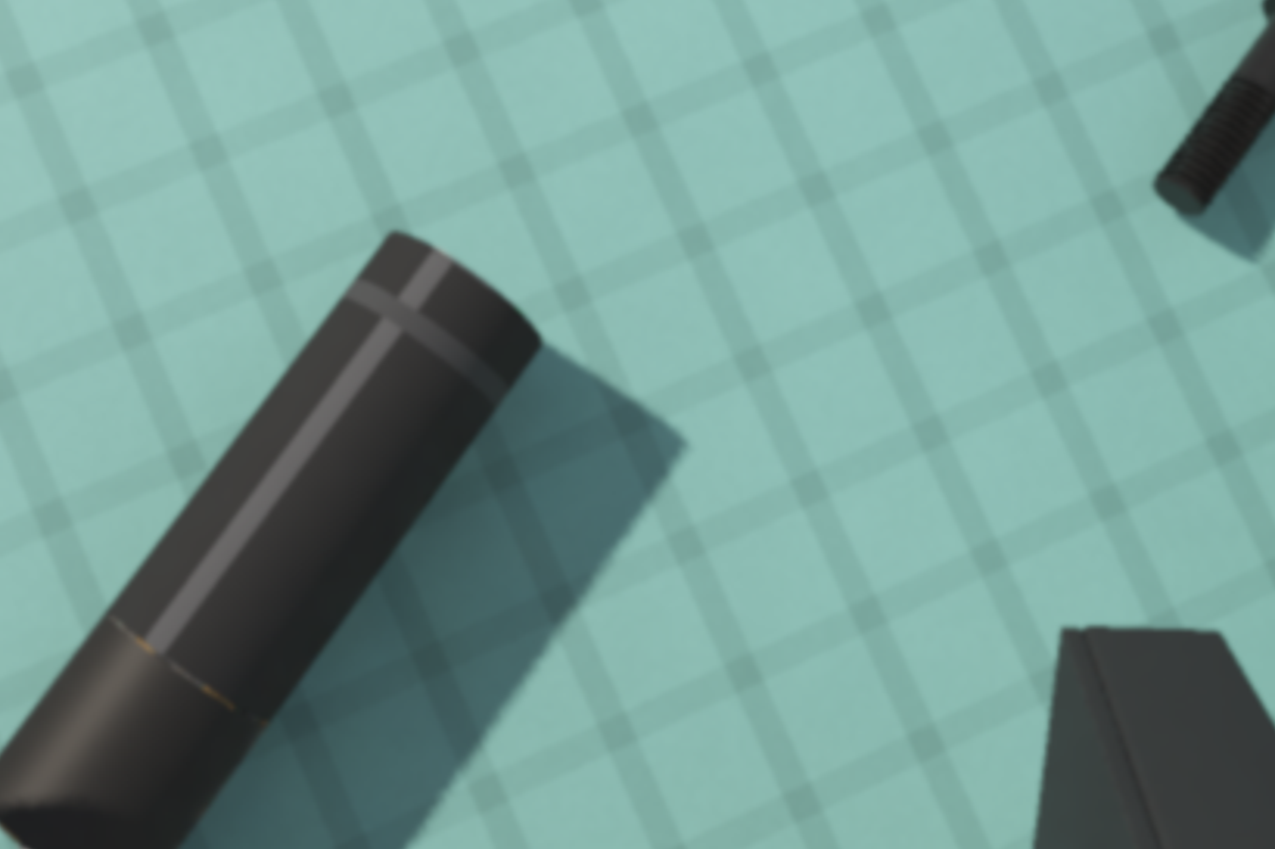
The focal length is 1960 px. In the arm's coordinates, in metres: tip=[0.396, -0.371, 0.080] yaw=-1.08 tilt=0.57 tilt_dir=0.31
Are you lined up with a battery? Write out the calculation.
Battery: pixel (256, 570)
Where the gripper would land: (382, 725)
Gap right in the picture ~ -0.009 m
Gap up in the picture ~ 0.011 m
Picture right, in the arm's axes = (cos(yaw), sin(yaw)) = (cos(-1.08), sin(-1.08)) = (0.471, -0.882)
Picture up, in the arm's axes = (-sin(yaw), cos(yaw)) = (0.882, 0.471)
Move = gap right * picture right + gap up * picture up = -0.009 * (0.471, -0.882) + 0.011 * (0.882, 0.471) = (0.005, 0.013) m
Target = tip + move = (0.396, -0.371) + (0.005, 0.013) = (0.401, -0.358) m
Distance to move = sqrt(0.005**2 + 0.013**2) = 0.014 m
Lined up (within 0.02 m)? 0.014 < 0.02, so yes
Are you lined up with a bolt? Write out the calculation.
Bolt: pixel (1264, 79)
Where the gripper would land: (382, 725)
Gap right in the picture ~ 0.068 m
Gap up in the picture ~ 0.053 m
Picture right, in the arm's axes = (cos(yaw), sin(yaw)) = (cos(-1.08), sin(-1.08)) = (0.471, -0.882)
Picture up, in the arm's axes = (-sin(yaw), cos(yaw)) = (0.882, 0.471)
Move = gap right * picture right + gap up * picture up = 0.068 * (0.471, -0.882) + 0.053 * (0.882, 0.471) = (0.079, -0.035) m
Target = tip + move = (0.396, -0.371) + (0.079, -0.035) = (0.475, -0.406) m
Distance to move = sqrt(0.079**2 + (-0.035)**2) = 0.086 m
Lined up (within 0.02 m)? 0.086 >= 0.02, so no
